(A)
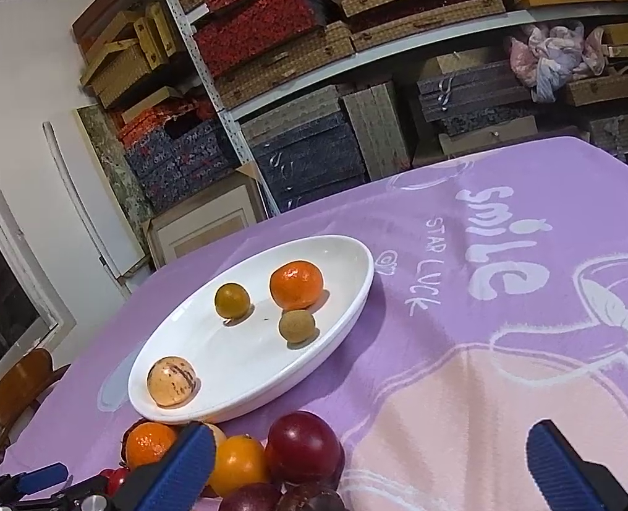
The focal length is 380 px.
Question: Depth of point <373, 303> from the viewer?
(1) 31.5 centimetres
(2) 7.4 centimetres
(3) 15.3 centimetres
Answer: (1)

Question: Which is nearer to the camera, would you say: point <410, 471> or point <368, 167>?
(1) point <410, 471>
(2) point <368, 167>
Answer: (1)

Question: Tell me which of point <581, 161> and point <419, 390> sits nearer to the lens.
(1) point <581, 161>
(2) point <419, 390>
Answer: (2)

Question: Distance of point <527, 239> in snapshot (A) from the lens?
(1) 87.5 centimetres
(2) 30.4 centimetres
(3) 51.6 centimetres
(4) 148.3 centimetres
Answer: (2)

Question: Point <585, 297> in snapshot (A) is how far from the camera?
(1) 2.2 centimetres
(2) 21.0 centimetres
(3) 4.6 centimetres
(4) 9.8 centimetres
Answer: (2)

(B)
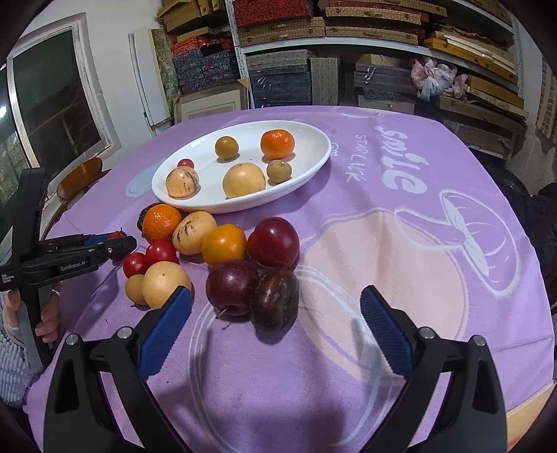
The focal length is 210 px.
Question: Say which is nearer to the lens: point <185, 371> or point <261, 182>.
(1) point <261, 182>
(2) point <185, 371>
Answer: (2)

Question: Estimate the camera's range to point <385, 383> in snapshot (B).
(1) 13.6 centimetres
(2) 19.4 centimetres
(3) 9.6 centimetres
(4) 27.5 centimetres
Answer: (3)

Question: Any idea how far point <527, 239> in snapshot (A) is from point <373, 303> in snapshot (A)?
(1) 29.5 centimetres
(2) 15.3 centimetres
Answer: (2)

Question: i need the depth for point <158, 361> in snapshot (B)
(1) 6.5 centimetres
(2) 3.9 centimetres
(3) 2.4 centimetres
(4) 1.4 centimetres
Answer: (1)

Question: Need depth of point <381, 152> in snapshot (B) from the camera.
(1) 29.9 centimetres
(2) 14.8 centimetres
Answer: (1)

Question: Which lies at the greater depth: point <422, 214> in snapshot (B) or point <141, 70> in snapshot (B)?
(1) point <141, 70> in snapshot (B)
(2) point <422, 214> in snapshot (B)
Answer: (1)

